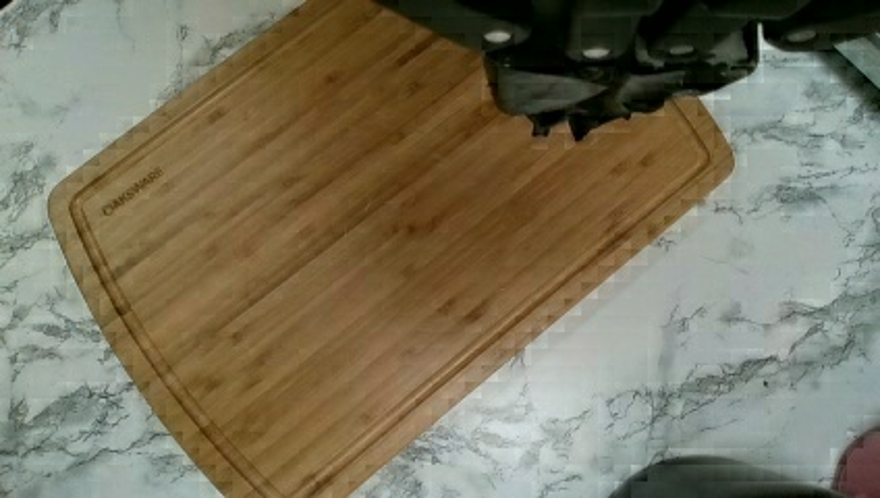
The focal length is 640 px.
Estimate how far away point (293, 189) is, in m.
0.447
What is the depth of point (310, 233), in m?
0.440
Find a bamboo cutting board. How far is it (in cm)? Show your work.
Location: (395, 258)
Edges: (247, 45), (509, 356)
Size in the image = √((509 − 247)² + (356 − 45)²) = 407 px
Real size ≈ 29.3 cm
Distance from the camera = focal length × real size ÷ size in the image = 640 × 29.3 ÷ 407 = 46.1 cm
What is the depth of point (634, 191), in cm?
43.9
